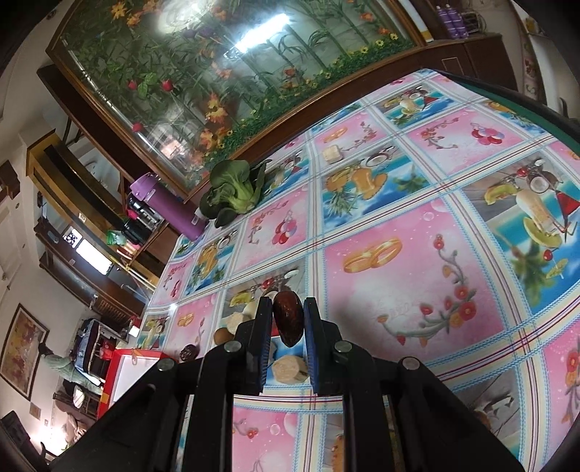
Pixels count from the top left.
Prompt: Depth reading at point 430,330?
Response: 11.0 centimetres

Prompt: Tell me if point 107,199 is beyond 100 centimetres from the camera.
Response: yep

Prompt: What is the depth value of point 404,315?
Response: 12.9 centimetres

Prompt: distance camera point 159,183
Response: 46.7 centimetres

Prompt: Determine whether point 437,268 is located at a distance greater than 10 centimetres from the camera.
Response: yep

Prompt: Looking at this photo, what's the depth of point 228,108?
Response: 107.9 centimetres

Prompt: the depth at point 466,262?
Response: 11.7 centimetres

